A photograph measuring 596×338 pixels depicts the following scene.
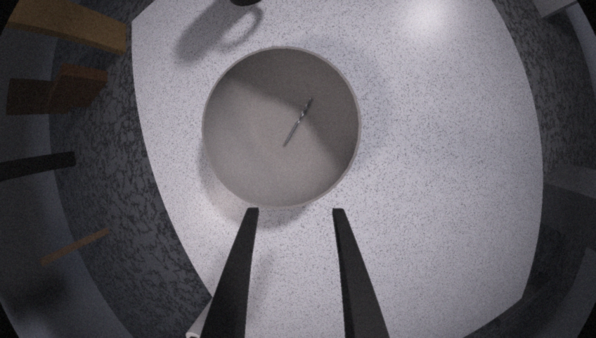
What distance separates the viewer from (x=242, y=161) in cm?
24.6

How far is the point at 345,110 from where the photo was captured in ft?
0.68

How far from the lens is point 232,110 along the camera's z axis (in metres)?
0.24

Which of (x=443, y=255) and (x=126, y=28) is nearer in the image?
(x=443, y=255)

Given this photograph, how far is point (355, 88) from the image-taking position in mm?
230

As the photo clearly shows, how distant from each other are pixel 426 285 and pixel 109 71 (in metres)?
2.57

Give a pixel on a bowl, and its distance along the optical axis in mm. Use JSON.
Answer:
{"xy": [265, 122], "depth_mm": 248}

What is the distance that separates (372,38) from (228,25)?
0.21 m

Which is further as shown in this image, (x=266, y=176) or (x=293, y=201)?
(x=266, y=176)

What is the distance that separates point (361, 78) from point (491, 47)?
26.1 cm

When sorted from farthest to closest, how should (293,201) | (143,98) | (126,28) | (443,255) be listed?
(126,28), (143,98), (443,255), (293,201)

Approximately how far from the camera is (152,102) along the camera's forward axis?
0.897 feet

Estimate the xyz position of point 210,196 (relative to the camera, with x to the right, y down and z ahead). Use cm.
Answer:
(-12.9, 4.1, 27.9)

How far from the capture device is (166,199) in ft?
0.96

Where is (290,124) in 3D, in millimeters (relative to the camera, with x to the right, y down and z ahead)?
(-9, -54, 244)

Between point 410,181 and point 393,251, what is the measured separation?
0.10 meters

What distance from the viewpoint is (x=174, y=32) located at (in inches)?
9.86

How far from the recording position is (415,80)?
0.22 m
